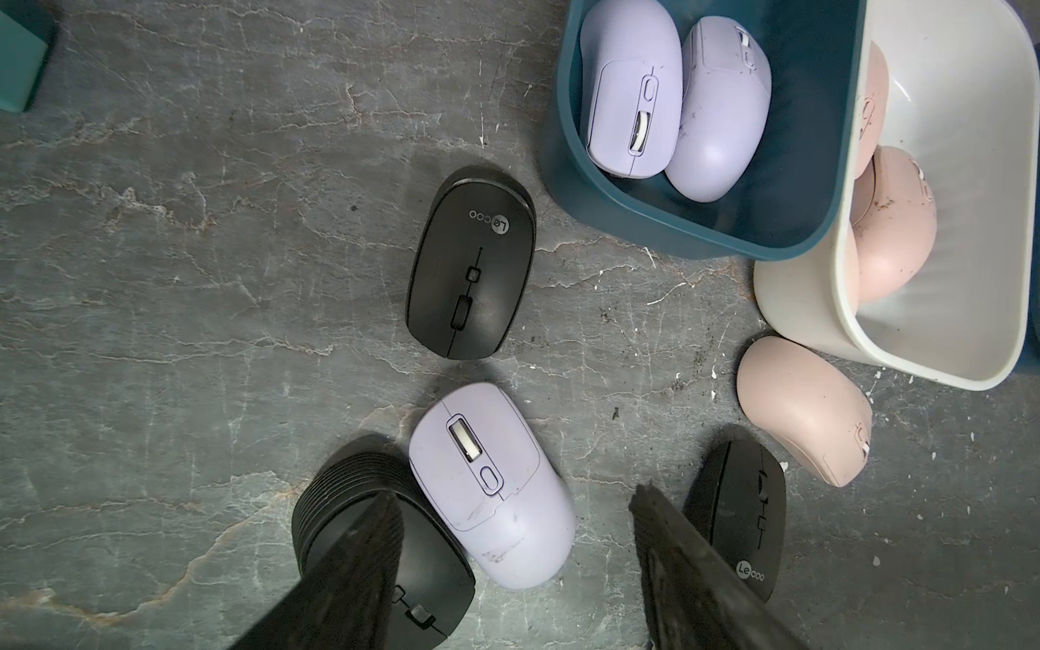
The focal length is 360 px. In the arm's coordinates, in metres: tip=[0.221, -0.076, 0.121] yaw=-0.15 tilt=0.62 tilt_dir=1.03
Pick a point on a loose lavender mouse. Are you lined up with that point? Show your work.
Loose lavender mouse: at (490, 485)
Going straight down, the gripper lands at: (473, 440)
Gap right in the image ≈ 0.008 m
Gap up in the image ≈ -0.019 m
Image right, in the arm's axes = (cos(yaw), sin(yaw)) = (cos(-0.15), sin(-0.15)) = (0.989, -0.149)
Image up, in the arm's axes = (-sin(yaw), cos(yaw)) = (0.149, 0.989)
Move = gap right × image right + gap up × image up = 0.008 × (0.989, -0.149) + (-0.019) × (0.149, 0.989) = (0.005, -0.020) m
Goal = tip + move = (0.221, -0.076) + (0.005, -0.020) = (0.226, -0.096) m
Distance to move = √(0.005² + (-0.020)²) = 0.021 m
Lined up (within 0.02 m)? 0.021 ≥ 0.02, so no
